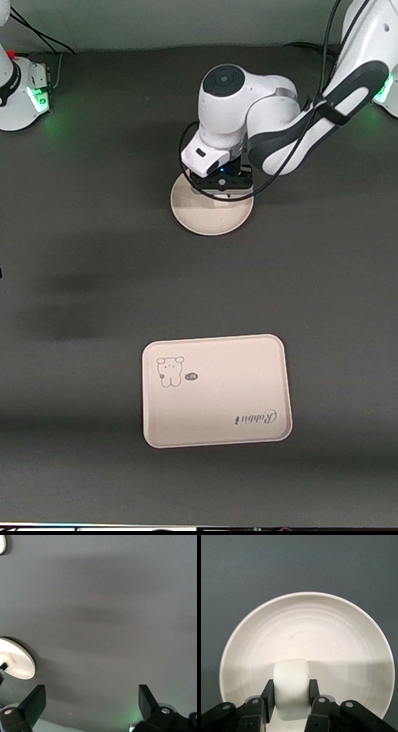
Query: Tool tip moves 2 cm along its heading. Still short of the round cream plate seen at <306, 634> afterwards?
Result: yep
Query: What's the left-right separation from the fingertips to the round cream plate seen at <306, 634>?
Result: Roughly 1.4 cm to the right.
Query: From the wrist camera's point of view, how high or low is the off-white bun seen at <291, 688> relative to the gripper's aim?
Result: Just 1.6 cm up.
Query: In the gripper's own coordinates, how far up or down is the round cream plate seen at <306, 634> from its approach axis?
Result: Go 6.1 cm up.
